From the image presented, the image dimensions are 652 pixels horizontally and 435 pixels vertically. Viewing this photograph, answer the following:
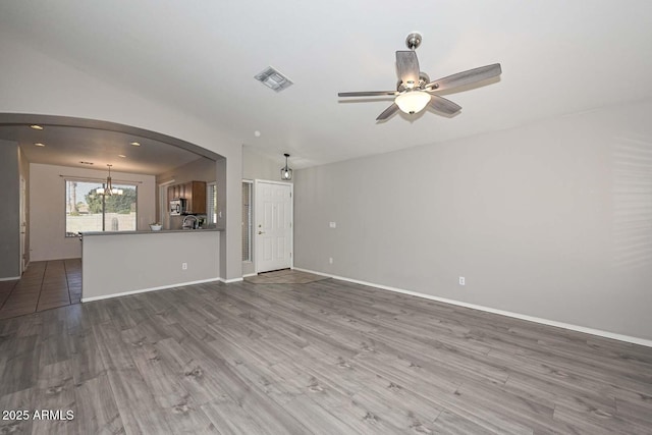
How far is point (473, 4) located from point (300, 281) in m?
4.95

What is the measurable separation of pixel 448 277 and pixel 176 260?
4.85 metres

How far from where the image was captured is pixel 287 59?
3.05 m

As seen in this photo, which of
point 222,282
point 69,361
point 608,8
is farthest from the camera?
point 222,282

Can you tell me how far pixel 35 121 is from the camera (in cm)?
368

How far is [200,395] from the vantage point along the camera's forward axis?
2.07 metres

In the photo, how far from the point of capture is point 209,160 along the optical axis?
6535 millimetres

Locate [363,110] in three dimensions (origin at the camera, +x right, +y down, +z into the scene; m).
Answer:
(0.52, -1.49, 3.82)

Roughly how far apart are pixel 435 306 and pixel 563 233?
1887 millimetres

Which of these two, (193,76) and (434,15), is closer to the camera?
(434,15)

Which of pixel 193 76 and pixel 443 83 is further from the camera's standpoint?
pixel 193 76

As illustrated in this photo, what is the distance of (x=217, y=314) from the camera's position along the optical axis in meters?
3.79

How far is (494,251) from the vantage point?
3.88 m

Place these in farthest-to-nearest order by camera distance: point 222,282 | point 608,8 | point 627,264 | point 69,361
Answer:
1. point 222,282
2. point 627,264
3. point 69,361
4. point 608,8

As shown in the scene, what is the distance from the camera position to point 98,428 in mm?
1742

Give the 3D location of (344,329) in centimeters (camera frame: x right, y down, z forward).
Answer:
(23, 135, 331)

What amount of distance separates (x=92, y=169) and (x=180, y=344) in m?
8.47

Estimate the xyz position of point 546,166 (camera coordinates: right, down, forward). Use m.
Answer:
(2.79, -0.64, 3.48)

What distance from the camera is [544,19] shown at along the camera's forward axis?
2174mm

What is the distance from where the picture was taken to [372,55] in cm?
276

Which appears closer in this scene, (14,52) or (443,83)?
(443,83)

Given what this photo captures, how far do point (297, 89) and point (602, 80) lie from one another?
323 cm

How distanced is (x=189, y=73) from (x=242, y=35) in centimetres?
122
